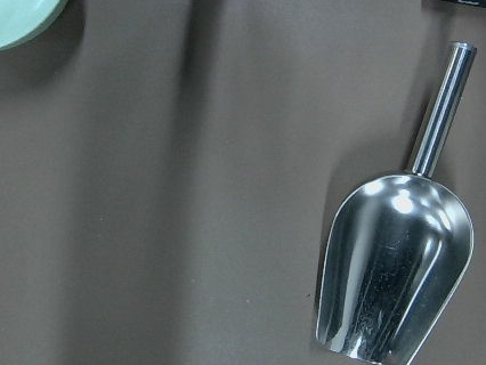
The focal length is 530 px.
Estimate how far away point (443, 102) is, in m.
0.356
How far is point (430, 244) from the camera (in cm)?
36.5
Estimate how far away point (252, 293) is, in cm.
39.3
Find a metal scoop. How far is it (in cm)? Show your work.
Pixel: (401, 237)
Opposite edges: (371, 181), (472, 236)
Size in pixels = √((472 − 371)² + (236 − 181)²) = 115 px
Actual size ≈ 7.8 cm
Distance from the camera = focal length × actual size ÷ size in pixels = 530 × 7.8 ÷ 115 = 35.9 cm
